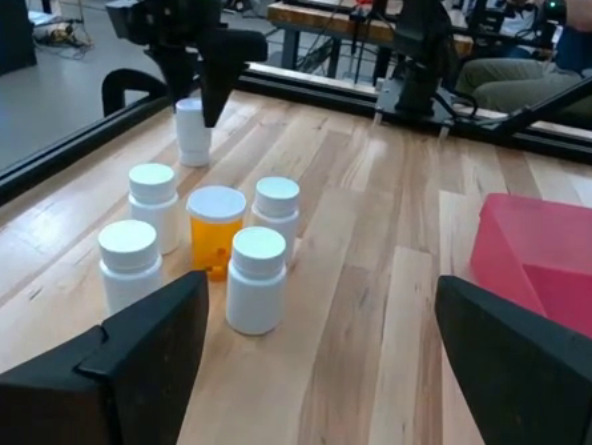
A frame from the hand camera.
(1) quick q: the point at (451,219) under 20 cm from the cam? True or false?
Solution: false
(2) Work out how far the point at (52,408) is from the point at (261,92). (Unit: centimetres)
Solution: 76.5
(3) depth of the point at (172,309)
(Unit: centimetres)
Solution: 8.0
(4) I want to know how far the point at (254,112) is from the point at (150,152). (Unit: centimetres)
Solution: 21.2
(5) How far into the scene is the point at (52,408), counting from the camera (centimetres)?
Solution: 4.5
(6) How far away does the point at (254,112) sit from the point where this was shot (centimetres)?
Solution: 68.1
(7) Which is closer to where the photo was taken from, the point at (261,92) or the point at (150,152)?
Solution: point at (150,152)
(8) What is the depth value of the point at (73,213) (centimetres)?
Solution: 40.1
